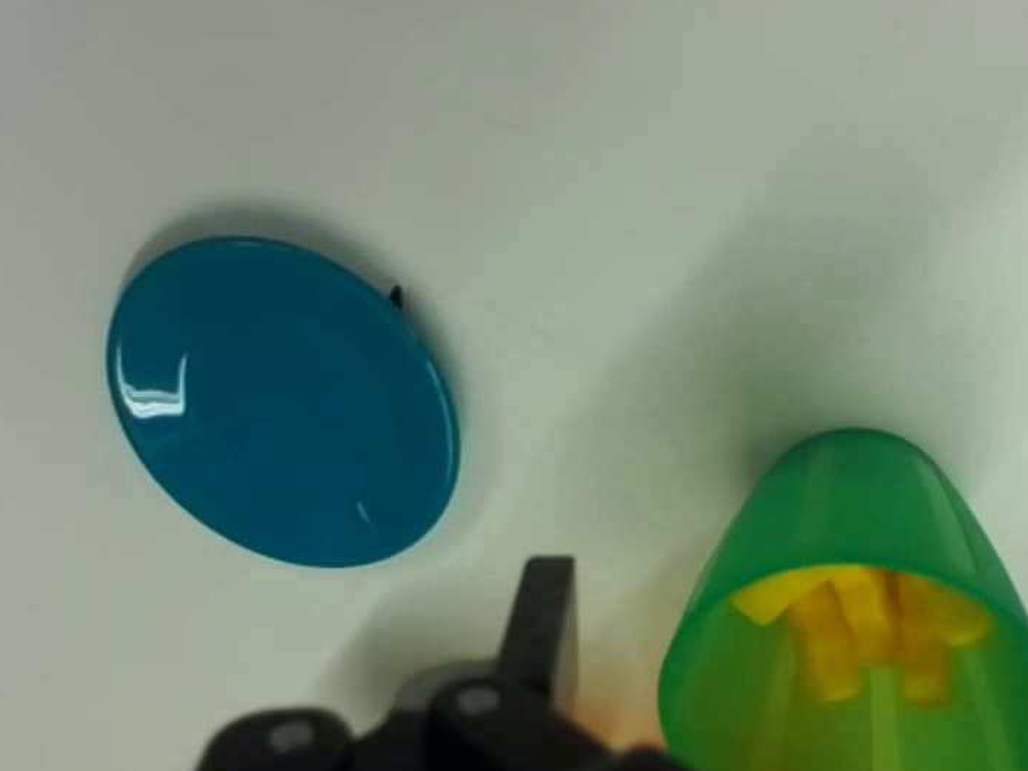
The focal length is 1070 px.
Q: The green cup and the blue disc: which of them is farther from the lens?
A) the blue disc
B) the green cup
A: A
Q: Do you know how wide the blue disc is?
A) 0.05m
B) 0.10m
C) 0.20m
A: B
